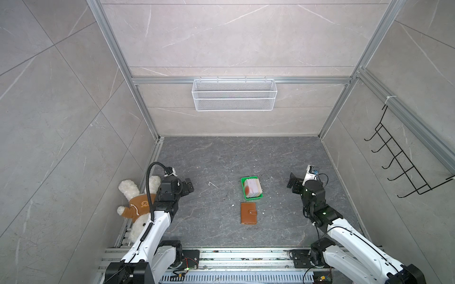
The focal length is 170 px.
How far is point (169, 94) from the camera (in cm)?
101.4
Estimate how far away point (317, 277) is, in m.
0.72
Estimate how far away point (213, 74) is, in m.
0.93
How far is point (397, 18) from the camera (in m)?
0.72
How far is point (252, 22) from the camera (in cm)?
74.2
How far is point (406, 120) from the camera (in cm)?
64.2
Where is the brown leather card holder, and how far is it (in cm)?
(248, 212), 86.4 cm
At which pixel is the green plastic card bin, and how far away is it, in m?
(243, 179), 0.976 m
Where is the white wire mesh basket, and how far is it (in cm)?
(205, 98), 95.5 cm
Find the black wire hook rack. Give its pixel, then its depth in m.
(421, 185), 0.590 m
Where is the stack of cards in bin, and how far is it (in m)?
(252, 187), 0.922 m
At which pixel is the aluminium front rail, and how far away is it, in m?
(210, 259), 0.762 m
